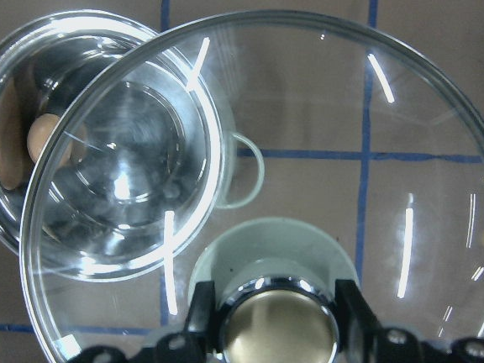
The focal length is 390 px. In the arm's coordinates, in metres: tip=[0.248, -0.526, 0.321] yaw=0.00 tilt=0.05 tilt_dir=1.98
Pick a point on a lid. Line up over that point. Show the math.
Lid: at (382, 157)
Spot straight below the gripper: (274, 302)
Gap right in the image: about 0.147 m
Gap up in the image: about 0.039 m
Image right, in the arm's axes = (cos(yaw), sin(yaw)) = (cos(0.00), sin(0.00)) = (1.000, 0.000)
Image up, in the arm's axes = (-sin(yaw), cos(yaw)) = (0.000, 1.000)
Move = gap right * image right + gap up * image up = 0.147 * (1.000, 0.000) + 0.039 * (0.000, 1.000) = (0.147, 0.039) m
New position = tip + move = (0.248, -0.526) + (0.147, 0.039) = (0.395, -0.487) m
Length of the move = sqrt(0.147^2 + 0.039^2) = 0.152 m
Already lined up (within 0.02 m)? 0.152 >= 0.02, so no
